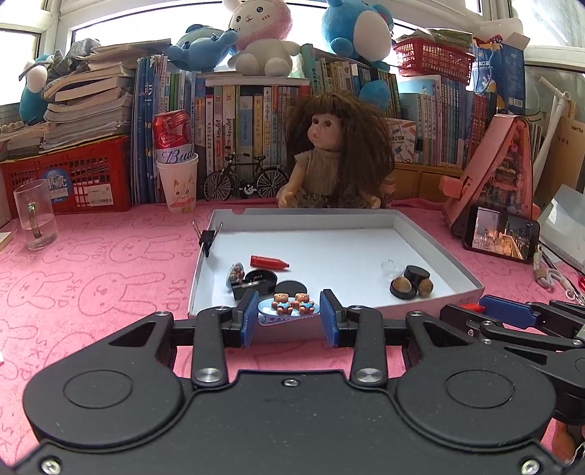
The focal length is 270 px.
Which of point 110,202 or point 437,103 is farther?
point 437,103

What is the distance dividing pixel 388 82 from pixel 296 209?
1.344 feet

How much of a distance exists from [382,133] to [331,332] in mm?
399

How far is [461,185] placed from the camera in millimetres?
440

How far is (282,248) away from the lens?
1.214 ft

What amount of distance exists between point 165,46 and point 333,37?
0.362 meters

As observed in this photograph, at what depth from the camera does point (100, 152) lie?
417mm

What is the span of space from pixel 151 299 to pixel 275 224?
8.63 inches

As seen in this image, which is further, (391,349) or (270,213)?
(270,213)

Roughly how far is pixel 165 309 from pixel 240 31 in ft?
1.933

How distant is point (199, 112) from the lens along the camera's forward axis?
0.484 meters

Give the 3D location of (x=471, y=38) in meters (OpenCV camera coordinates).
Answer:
(0.387, -0.411, 0.376)

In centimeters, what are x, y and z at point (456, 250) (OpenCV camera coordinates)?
(27.7, 3.4, 39.6)

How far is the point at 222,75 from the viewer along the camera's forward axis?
46.5cm

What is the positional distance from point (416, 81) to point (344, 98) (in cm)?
32.7

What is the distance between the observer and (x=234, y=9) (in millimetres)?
501

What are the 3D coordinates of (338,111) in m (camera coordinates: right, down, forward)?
(0.076, -0.190, 0.405)

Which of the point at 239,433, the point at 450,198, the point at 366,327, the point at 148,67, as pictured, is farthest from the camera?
the point at 450,198

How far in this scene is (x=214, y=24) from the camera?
21.22 inches

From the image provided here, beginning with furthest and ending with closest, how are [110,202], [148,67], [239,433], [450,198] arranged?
1. [450,198]
2. [110,202]
3. [148,67]
4. [239,433]

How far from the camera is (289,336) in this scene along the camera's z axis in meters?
0.217

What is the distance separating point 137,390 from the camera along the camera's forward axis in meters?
0.048

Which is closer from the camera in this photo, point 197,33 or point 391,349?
point 391,349
